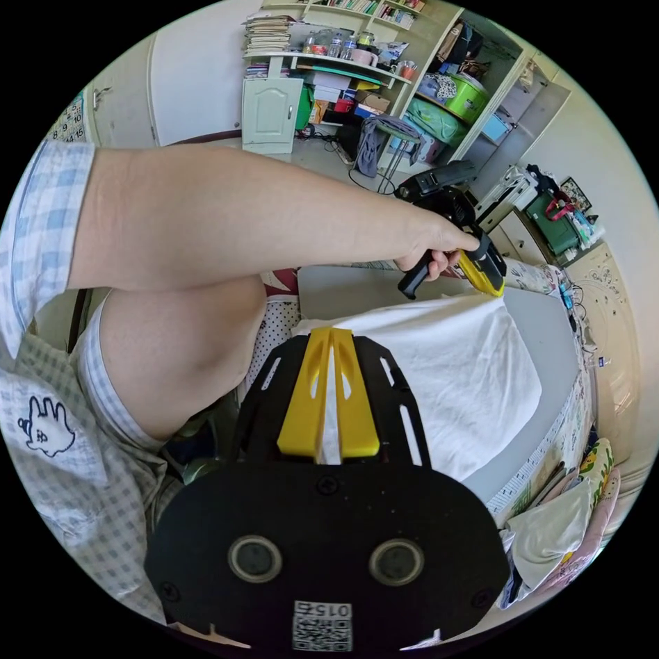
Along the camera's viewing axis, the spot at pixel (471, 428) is twenty-eight centimetres out.
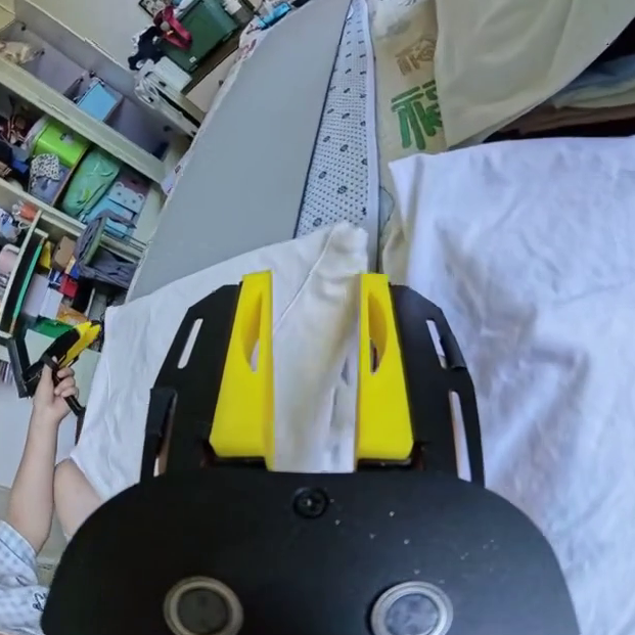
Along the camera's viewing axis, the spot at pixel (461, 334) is seventeen centimetres out.
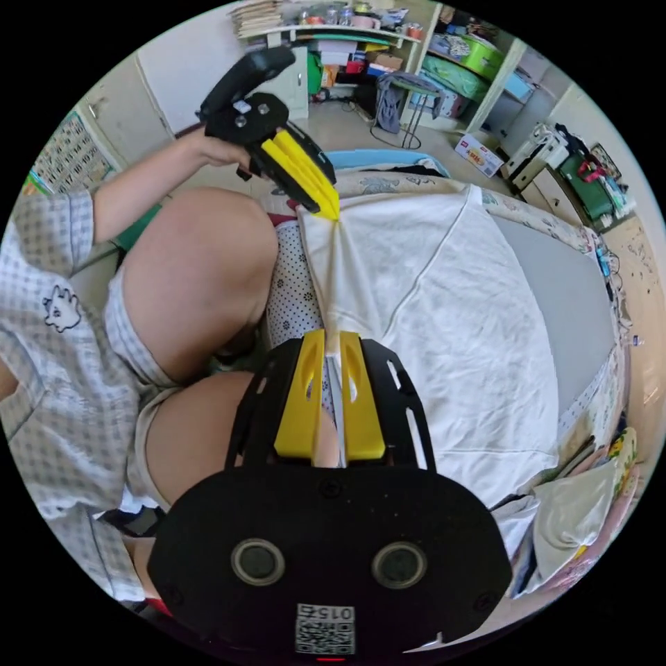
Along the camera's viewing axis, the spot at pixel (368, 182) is thirty-three centimetres out.
